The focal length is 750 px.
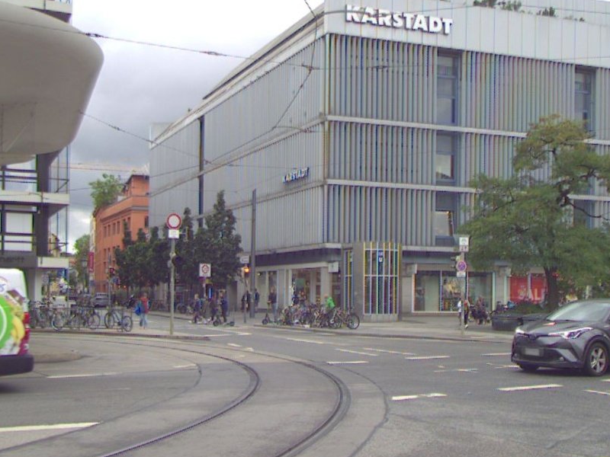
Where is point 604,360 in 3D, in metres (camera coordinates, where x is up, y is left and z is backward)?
(-2.61, -6.02, -15.59)

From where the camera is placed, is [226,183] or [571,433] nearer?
[571,433]

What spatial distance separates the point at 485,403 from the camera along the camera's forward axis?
10076mm

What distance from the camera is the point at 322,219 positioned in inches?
1917

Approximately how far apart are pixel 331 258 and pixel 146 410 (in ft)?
134

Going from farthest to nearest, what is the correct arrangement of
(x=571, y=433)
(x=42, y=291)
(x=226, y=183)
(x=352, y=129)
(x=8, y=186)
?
(x=226, y=183) → (x=352, y=129) → (x=8, y=186) → (x=42, y=291) → (x=571, y=433)

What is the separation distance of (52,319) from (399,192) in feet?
135

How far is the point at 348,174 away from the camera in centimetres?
4935

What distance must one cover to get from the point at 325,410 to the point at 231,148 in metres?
55.3

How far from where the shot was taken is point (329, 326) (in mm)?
32436

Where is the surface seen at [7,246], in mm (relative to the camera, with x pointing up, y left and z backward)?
(-989, 17258, -42291)

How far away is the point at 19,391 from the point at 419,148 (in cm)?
4338

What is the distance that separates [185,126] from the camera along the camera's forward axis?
7505 centimetres

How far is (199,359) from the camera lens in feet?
52.0

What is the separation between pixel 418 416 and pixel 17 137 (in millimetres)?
18600

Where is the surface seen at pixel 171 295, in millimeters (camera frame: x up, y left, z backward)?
(-5679, 11808, -65434)

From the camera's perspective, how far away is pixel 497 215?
34.4m

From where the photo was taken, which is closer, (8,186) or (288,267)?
(8,186)

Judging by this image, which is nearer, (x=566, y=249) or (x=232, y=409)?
(x=232, y=409)

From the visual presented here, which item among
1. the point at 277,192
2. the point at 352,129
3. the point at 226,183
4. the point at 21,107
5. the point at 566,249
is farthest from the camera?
the point at 226,183

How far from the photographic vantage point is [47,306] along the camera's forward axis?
11299mm

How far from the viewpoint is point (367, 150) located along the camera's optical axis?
1999 inches

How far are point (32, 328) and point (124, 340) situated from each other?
39.0ft
